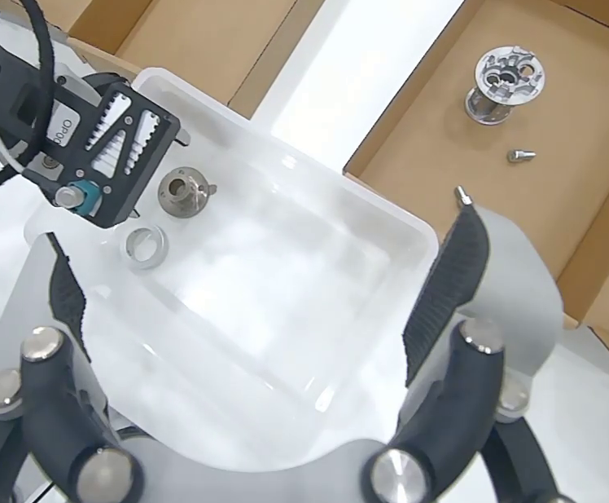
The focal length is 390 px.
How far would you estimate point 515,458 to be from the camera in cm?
8.3

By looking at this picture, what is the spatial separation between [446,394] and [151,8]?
0.52 m

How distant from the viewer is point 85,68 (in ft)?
1.40

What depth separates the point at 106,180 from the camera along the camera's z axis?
0.596ft

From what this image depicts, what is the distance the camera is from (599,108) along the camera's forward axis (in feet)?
1.25

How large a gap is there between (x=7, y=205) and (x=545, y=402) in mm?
580

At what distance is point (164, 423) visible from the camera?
38.8cm

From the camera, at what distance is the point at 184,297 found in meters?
0.40

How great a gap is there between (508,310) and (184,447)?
14.80 inches

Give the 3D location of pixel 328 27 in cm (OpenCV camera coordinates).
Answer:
(2.8, -24.9, 41.5)

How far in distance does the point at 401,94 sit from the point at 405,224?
0.12 meters

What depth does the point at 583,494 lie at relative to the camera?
14.12 inches

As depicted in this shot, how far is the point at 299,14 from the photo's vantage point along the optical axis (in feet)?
1.24

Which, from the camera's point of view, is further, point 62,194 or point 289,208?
point 289,208

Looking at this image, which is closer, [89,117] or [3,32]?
[89,117]

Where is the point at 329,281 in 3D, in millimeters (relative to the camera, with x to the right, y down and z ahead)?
(22, 32, 395)

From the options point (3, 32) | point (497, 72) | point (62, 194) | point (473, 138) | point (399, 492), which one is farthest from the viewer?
point (3, 32)

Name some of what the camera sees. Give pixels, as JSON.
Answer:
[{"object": "clear tray", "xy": [405, 231]}]
